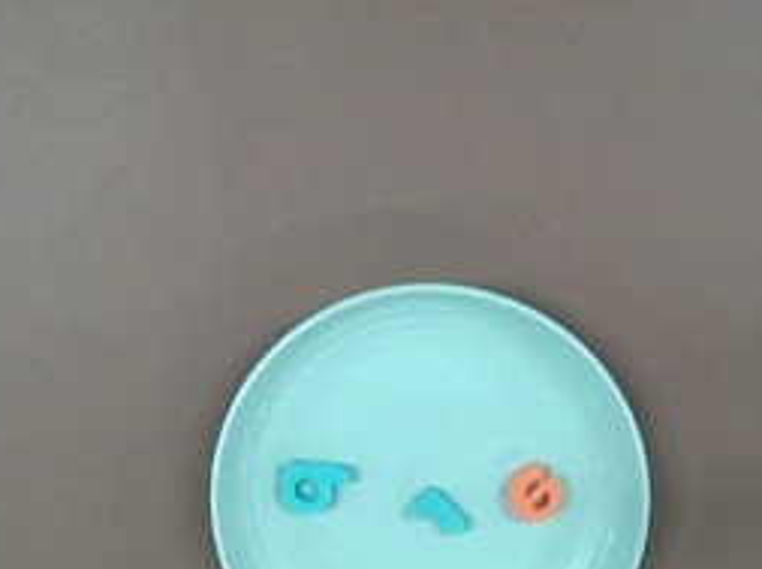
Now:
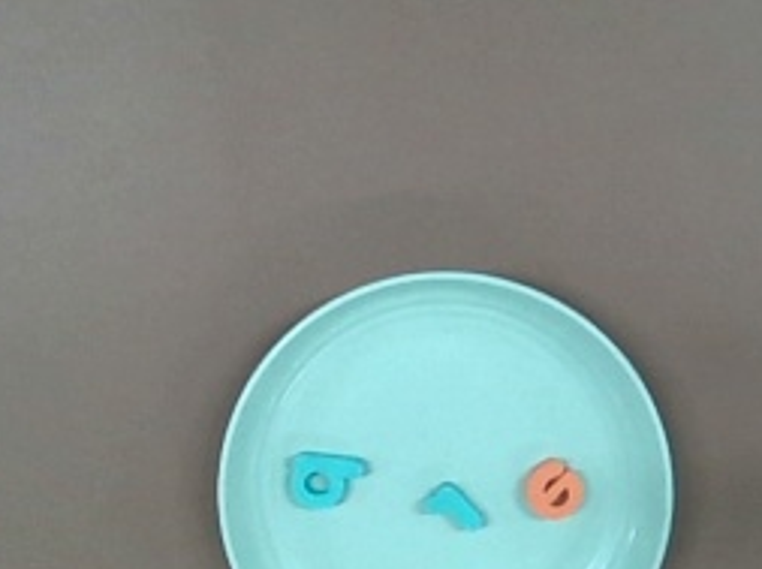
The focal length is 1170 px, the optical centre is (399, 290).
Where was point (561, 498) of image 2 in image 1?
[543, 501]
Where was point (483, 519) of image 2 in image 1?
[467, 522]
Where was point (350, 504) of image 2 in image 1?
[339, 509]
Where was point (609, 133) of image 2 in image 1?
[584, 149]
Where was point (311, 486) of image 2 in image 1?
[301, 492]
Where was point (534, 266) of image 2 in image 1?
[513, 277]
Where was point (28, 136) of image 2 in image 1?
[24, 158]
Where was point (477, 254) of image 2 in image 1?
[458, 266]
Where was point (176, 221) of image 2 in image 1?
[167, 238]
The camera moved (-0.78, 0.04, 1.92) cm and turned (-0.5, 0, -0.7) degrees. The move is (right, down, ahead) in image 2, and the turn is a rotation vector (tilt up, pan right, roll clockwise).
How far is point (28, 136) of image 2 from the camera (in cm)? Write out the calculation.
Same point in image 1: (24, 158)
Lens distortion: small
Corrected for the turn = (24, 158) rotated by (0.5, 0, 0.7) degrees = (25, 143)
Shift in y = 143 − 136 = 7 px, too small to triangulate
Depth ≈ 52.8 cm
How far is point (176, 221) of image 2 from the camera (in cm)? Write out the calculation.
Same point in image 1: (167, 238)
Lens distortion: small
Corrected for the turn = (167, 238) rotated by (0.5, 0, 0.7) degrees = (168, 225)
Shift in x = 168 − 176 = -8 px, too small to triangulate
Depth ≈ 53.0 cm
